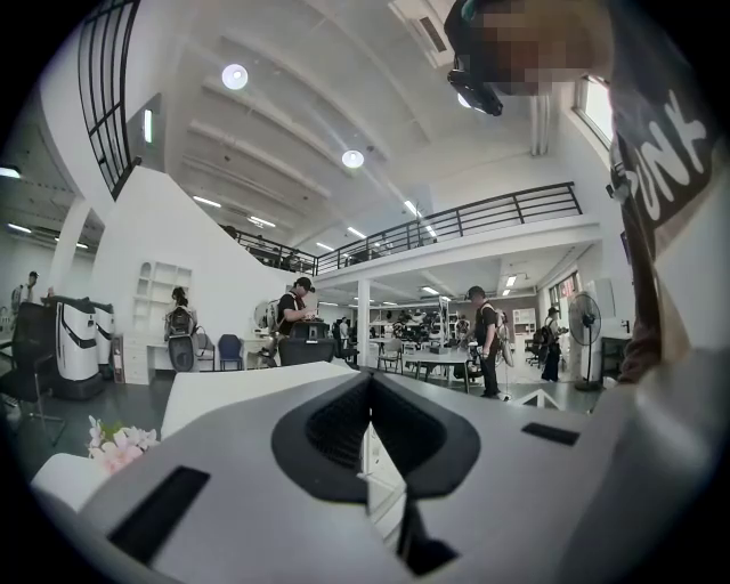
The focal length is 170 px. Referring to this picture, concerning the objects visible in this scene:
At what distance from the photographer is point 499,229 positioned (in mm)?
2622

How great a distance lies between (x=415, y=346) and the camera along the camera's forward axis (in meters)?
3.480

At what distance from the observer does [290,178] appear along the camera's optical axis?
4849mm

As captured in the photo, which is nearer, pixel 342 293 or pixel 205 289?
pixel 205 289

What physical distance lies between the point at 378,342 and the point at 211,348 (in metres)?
3.534

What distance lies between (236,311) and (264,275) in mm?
1103

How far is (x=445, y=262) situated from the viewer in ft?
10.743

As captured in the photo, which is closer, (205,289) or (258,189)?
(205,289)

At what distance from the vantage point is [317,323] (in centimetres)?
143.3

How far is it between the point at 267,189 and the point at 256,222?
6.587ft

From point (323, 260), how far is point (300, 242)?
1794mm

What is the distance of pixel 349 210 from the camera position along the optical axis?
6188 mm

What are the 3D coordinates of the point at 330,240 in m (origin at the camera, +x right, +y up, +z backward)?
(-1.627, 2.299, -7.450)

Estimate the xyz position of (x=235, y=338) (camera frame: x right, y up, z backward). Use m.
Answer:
(-2.571, -0.924, -2.847)

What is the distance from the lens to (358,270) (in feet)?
15.358

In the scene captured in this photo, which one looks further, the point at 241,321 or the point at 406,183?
the point at 406,183

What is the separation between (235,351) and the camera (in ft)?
9.038

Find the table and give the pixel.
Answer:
(246,387)
